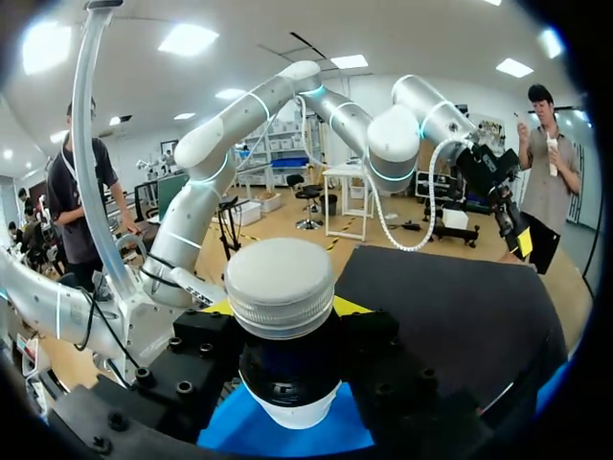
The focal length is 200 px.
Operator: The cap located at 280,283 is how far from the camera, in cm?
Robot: 7.2 cm
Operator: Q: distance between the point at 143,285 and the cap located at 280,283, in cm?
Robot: 42.8 cm
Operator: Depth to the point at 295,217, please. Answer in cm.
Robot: 293.4 cm
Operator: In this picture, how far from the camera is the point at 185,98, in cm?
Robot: 323.6 cm
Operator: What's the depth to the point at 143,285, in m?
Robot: 0.332 m
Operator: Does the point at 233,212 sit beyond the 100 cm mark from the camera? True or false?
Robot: true
